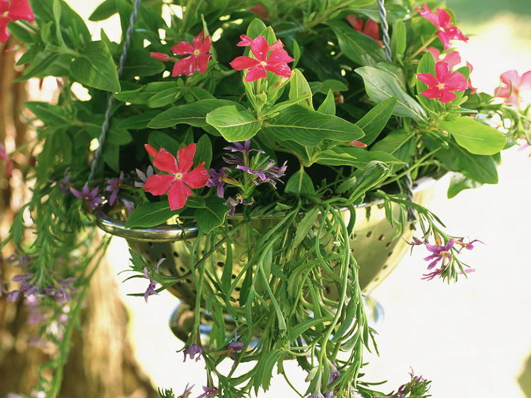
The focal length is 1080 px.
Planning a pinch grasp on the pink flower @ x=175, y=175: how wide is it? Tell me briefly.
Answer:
It's about 4.3 cm across.
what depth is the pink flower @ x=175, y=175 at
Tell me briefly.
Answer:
The pink flower @ x=175, y=175 sits about 76.9 cm away.
